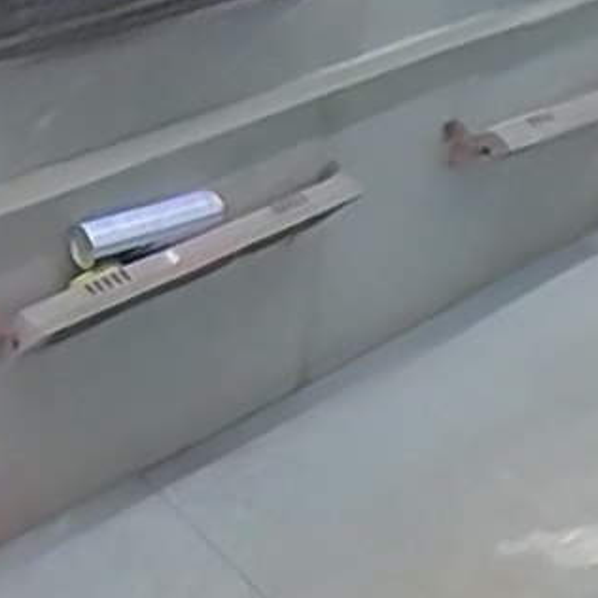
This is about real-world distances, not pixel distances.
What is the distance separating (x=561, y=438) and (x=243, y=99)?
91.5 cm

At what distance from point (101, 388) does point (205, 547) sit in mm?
325

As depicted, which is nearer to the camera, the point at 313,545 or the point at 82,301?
the point at 82,301

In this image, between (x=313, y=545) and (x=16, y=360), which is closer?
(x=16, y=360)

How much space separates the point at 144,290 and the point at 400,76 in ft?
1.97

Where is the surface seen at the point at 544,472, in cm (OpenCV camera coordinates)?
(45.3, 32.0, 225.1)

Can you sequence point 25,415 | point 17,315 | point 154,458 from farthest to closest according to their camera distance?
point 154,458 → point 25,415 → point 17,315

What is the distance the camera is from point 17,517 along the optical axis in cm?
202.3

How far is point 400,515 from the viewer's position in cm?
216.7

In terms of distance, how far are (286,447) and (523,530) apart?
459mm

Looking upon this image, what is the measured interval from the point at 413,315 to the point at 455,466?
365mm

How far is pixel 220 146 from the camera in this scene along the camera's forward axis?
76.13 inches

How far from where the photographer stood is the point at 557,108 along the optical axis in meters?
2.33

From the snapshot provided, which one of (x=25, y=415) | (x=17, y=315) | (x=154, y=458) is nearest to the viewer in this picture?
(x=17, y=315)

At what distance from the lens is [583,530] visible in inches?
83.88

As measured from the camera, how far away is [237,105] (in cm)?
189.9

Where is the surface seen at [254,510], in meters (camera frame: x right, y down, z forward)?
(-0.079, 0.372, 2.134)

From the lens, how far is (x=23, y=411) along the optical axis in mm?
1910

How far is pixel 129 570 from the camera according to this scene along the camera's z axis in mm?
2004

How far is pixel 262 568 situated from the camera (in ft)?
6.68

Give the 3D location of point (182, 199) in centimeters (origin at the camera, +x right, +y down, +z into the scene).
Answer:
(-18.0, -15.4, 185.5)

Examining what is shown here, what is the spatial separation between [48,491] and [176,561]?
0.822 ft
